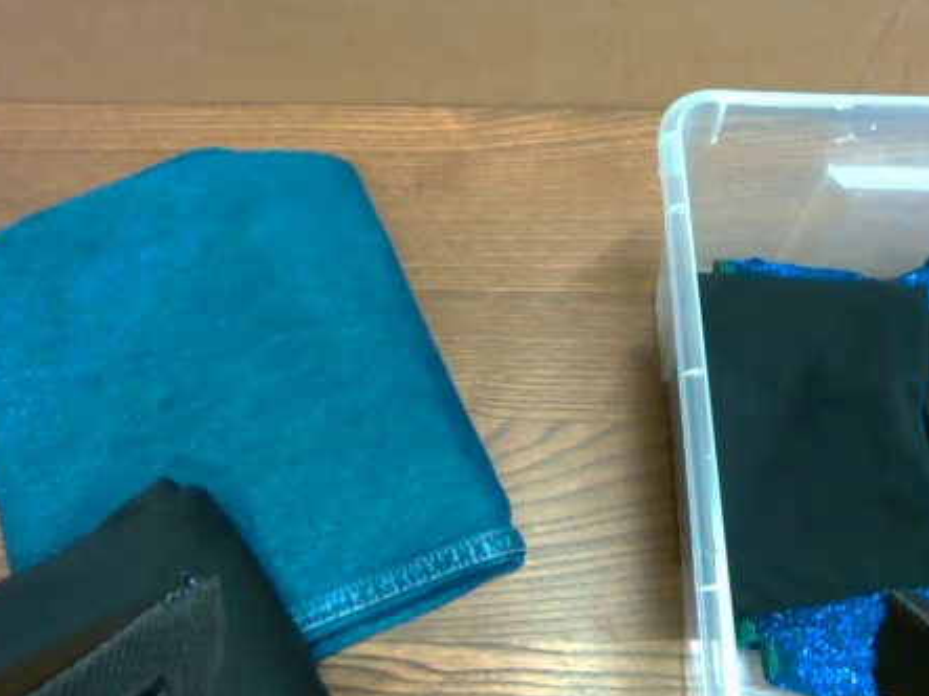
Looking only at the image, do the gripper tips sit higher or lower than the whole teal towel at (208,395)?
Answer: lower
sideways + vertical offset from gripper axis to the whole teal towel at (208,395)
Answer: left: 170 millimetres, down: 87 millimetres
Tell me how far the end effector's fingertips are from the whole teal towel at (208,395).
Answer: 300 millimetres
